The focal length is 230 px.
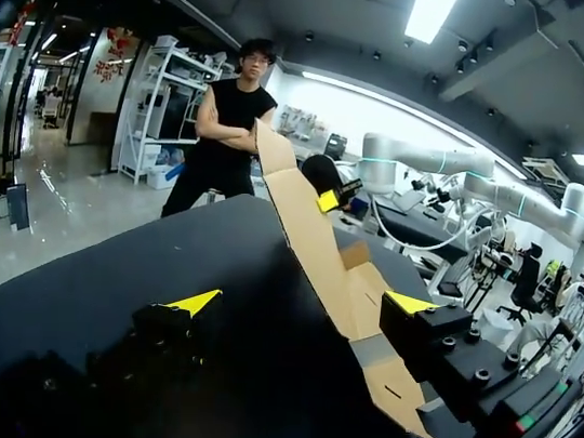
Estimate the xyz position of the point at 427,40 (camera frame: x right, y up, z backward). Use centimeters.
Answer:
(127.1, 170.5, -138.0)

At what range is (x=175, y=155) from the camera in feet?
9.730

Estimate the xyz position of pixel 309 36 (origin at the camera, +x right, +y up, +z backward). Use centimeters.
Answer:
(31.2, 374.0, -357.2)

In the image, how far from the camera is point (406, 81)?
11.790 ft

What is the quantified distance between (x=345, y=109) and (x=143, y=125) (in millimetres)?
3924

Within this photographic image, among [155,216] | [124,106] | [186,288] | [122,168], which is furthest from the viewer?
[122,168]

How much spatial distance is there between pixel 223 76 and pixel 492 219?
4.271 metres

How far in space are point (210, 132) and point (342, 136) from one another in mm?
3769

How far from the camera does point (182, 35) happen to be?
9.595 ft

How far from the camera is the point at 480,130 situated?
3.361 metres

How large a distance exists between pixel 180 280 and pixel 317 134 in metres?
4.830

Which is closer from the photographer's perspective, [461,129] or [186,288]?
[186,288]

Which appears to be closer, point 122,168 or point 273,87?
point 122,168

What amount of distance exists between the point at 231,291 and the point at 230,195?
98.8 cm

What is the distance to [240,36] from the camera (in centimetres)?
329.1

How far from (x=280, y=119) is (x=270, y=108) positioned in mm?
3967

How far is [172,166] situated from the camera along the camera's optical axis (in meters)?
2.944

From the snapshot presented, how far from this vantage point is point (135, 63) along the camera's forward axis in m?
1.965

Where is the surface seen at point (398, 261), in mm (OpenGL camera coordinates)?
(354, -143, -697)

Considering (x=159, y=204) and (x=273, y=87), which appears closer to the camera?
(x=159, y=204)

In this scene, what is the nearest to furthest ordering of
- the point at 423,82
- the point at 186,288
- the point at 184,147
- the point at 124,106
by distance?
the point at 186,288 < the point at 124,106 < the point at 184,147 < the point at 423,82

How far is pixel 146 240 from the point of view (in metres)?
0.377

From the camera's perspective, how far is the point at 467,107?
3.322 metres
